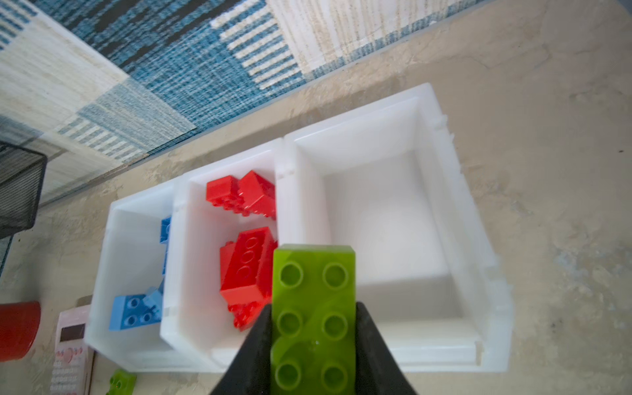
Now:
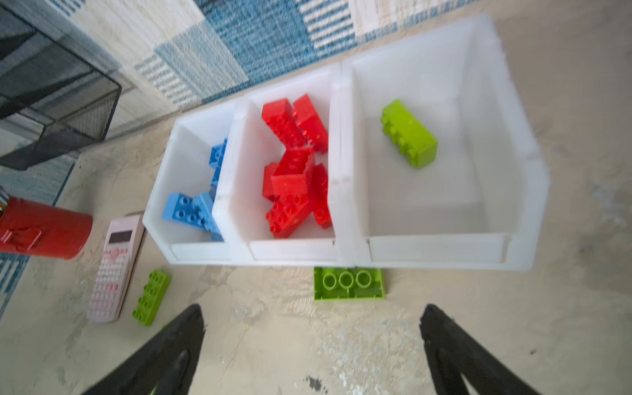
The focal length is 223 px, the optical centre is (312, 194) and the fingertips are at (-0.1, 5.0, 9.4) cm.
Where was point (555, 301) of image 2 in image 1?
[534, 384]
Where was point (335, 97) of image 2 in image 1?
[280, 181]
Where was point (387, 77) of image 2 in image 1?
[335, 147]
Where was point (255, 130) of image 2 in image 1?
[202, 212]
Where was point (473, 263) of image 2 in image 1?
[449, 366]
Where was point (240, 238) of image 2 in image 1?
[198, 350]
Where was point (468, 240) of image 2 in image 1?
[440, 347]
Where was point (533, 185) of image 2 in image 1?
[497, 312]
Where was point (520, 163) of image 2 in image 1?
[483, 279]
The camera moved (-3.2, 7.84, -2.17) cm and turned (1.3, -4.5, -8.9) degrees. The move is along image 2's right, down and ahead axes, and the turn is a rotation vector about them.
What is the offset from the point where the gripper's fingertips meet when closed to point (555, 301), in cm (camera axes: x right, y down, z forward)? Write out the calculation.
In image 1: (534, 384)
Lens distortion: small
Without the rotation = (534, 384) rotated by (-1.3, 4.5, 8.9) degrees = (540, 447)
Parallax in y = 447 - 301 = 146 px
Pixels from centre = 447 - 194 = 253 px
Depth = (focal length · move down - pixels from centre · move ahead) / parallax = (223 · 7.84 - 253 · (-2.17)) / 146 = (1748.32 - (-549.01)) / 146 = 2297.33 / 146 = 15.7 cm
Right of the camera ≈ 17.2 cm
Down from the camera ≈ 7.1 cm
From the fingertips = (right, down, depth) - fingertips = (17.2, 7.1, 15.7) - (-0.1, 5.0, 9.4) = (17.3, 2.1, 6.3) cm
Is that point where the fingertips would close? no
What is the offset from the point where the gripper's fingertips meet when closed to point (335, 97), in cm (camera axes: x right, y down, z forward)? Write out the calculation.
In image 1: (280, 181)
Lens distortion: small
Without the rotation = (280, 181) rotated by (-1.3, 4.5, 8.9) degrees = (300, 183)
Parallax in y = 183 - 97 = 86 px
Pixels from centre = 183 - 194 = -11 px
Depth = (focal length · move down - pixels from centre · move ahead) / parallax = (223 · 7.84 - (-11) · (-2.17)) / 86 = (1748.32 - 23.87) / 86 = 1724.45 / 86 = 20.1 cm
Right of the camera ≈ 2.0 cm
Down from the camera ≈ -8.3 cm
From the fingertips = (right, down, depth) - fingertips = (2.0, -8.3, 20.1) - (-0.1, 5.0, 9.4) = (2.1, -13.3, 10.7) cm
Is that point where the fingertips would close? no
